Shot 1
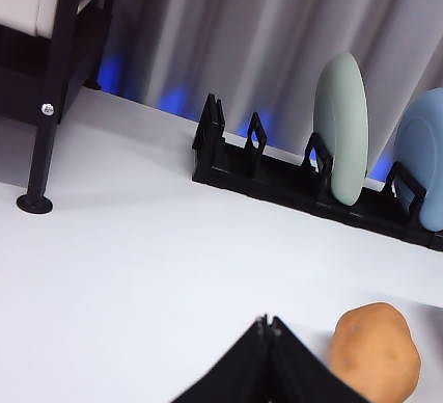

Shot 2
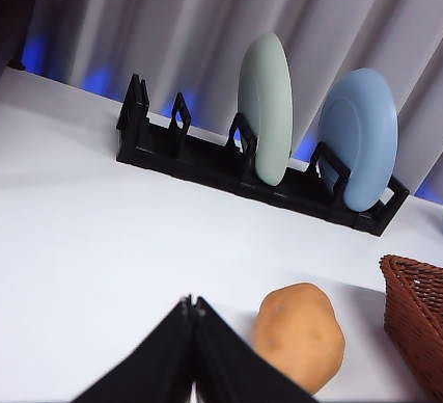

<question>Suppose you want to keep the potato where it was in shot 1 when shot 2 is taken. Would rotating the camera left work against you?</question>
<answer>no</answer>
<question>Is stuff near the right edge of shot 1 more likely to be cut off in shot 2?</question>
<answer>no</answer>
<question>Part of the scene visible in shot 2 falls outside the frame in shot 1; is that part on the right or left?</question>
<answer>right</answer>
